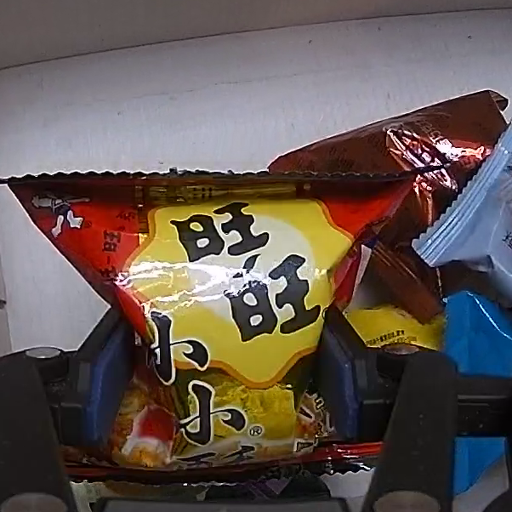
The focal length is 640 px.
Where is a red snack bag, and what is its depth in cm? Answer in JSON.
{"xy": [220, 269], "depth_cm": 13.2}
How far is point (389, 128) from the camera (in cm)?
22.6
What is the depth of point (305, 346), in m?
0.129
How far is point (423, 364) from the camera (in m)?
0.097
